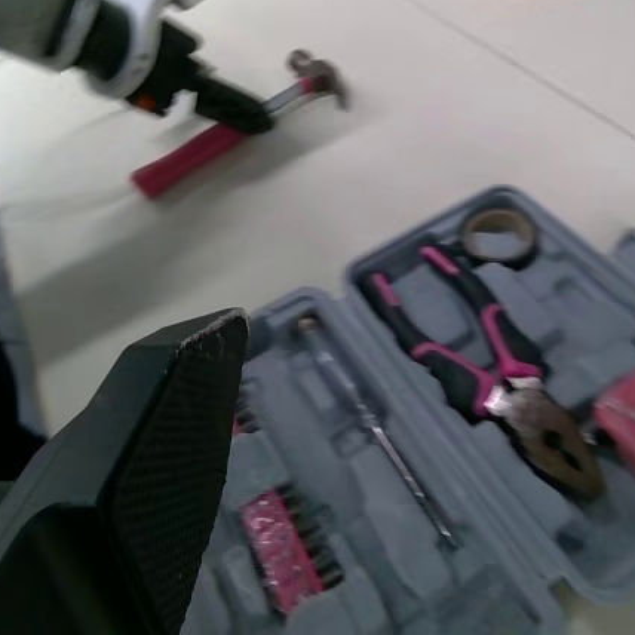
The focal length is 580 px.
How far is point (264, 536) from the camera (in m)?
0.232
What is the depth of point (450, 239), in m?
0.330
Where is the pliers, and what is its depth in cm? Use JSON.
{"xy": [514, 398], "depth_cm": 25.7}
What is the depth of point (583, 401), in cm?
25.6
